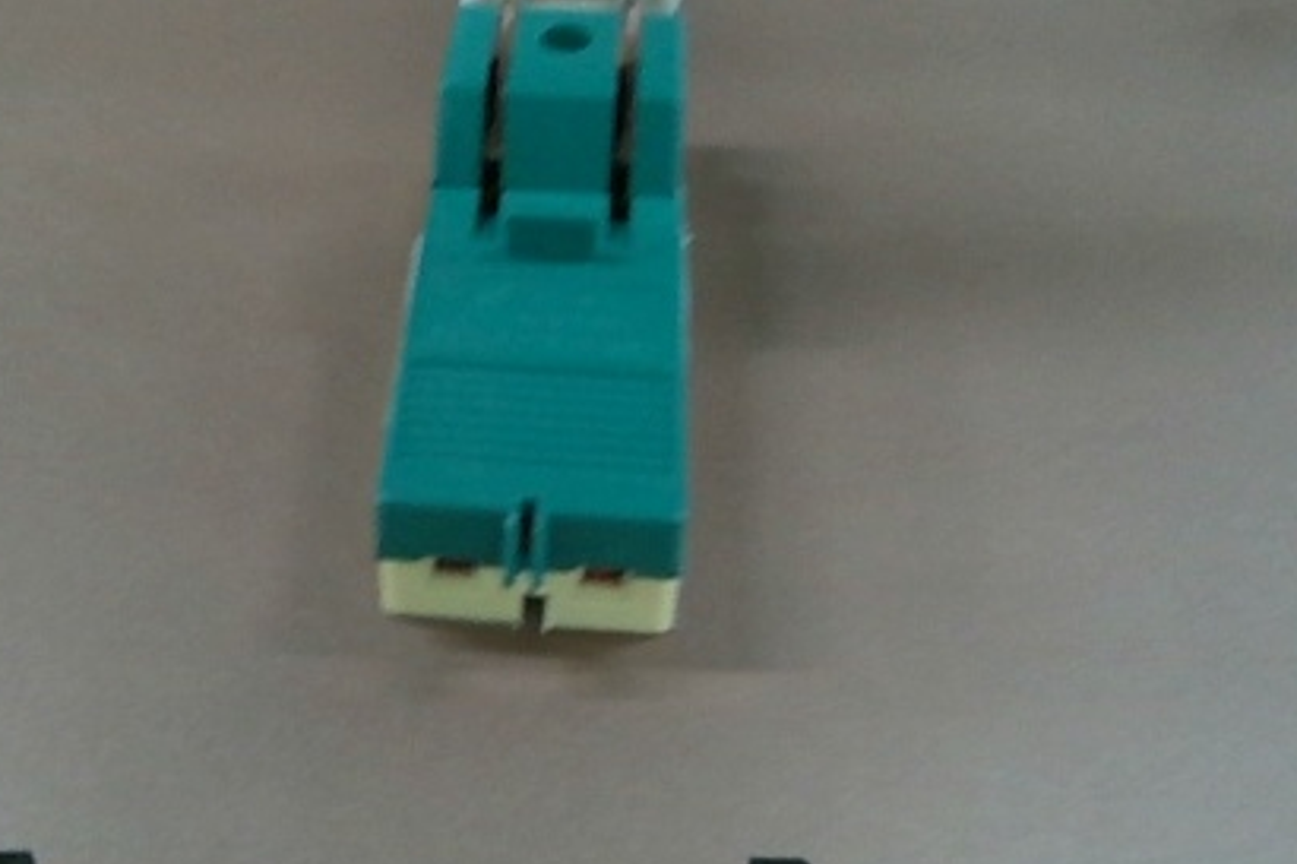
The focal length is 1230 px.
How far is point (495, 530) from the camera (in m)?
0.17
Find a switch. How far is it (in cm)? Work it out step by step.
Position in the image: (536, 375)
Edges: (412, 264), (687, 268)
Size in pixels = √((687 - 412)² + (268 - 264)²) = 275 px
Physical size ≈ 4.4 cm
Distance = focal length × physical size / size in pixels = 1230 × 4.4 / 275 = 19.7 cm
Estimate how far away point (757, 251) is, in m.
0.24
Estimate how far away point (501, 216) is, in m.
0.20
